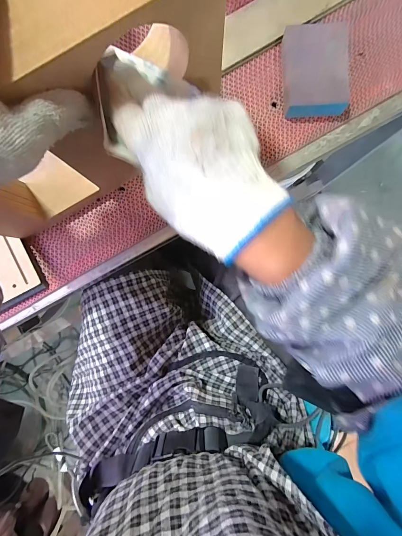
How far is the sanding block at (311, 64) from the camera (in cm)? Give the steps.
Edge pixels: (316, 23), (316, 117)
True size ≈ 11.1 cm
Apparent size = 117 - 23 = 94 px
Focal length ≈ 280 px
Distance from the camera = focal length · true size / apparent size = 280 · 11.1 / 94 = 33.1 cm
